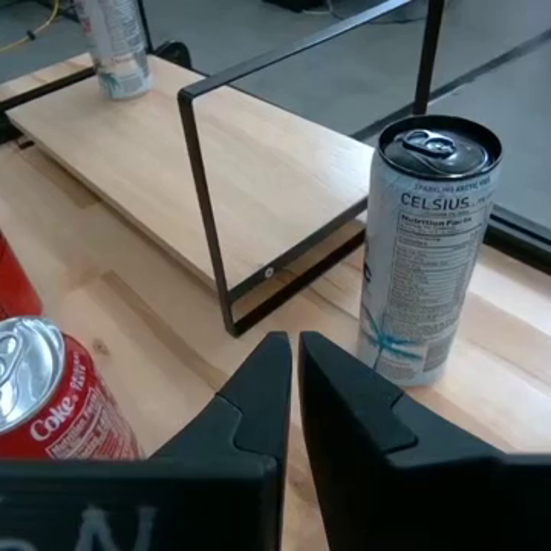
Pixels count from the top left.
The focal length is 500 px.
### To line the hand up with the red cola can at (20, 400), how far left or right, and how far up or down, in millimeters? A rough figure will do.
left by 98, then down by 54

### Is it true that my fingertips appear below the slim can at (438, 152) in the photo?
yes

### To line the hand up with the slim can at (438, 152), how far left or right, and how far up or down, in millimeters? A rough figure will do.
right by 69, then up by 29

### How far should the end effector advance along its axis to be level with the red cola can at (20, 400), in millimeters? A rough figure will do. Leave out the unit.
61

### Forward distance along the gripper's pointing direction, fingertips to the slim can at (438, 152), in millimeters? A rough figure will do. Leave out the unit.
126

